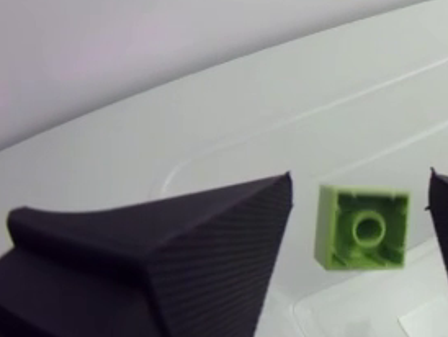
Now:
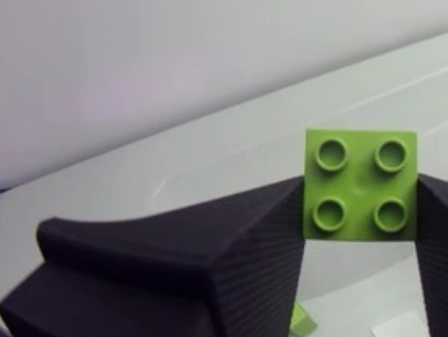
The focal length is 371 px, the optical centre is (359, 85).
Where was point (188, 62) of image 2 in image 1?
[175, 15]
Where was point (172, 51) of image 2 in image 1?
[157, 1]
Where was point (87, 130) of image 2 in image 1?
[58, 92]
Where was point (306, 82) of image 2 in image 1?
[304, 40]
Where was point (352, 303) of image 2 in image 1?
[375, 291]
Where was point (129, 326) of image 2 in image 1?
on the gripper
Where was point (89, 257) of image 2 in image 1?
on the gripper
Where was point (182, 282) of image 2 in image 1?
on the gripper
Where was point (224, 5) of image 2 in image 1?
out of view
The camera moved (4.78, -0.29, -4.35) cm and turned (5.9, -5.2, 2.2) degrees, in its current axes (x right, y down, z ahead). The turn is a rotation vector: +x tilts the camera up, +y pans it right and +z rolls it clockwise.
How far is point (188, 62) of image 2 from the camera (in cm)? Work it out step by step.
In image 1: (175, 15)
Lens distortion: too large to triangulate
Estimated depth ≈ 46.6 cm
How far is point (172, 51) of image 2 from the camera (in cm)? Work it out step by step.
In image 1: (157, 1)
Lens distortion: too large to triangulate
Estimated depth ≈ 44.7 cm
